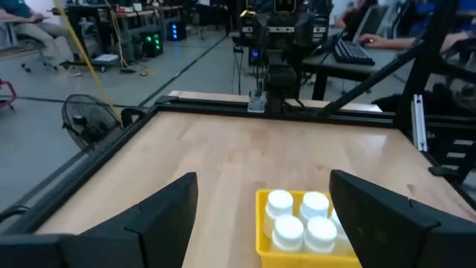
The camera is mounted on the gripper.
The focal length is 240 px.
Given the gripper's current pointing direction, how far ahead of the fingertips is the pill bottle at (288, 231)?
147 mm forward.
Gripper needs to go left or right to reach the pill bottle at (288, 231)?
Right, no doubt.
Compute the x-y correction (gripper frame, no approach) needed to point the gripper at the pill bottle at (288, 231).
It's 50 mm right and 160 mm down in the gripper's frame.
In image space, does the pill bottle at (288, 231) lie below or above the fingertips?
The pill bottle at (288, 231) appears below the fingertips in the photo.
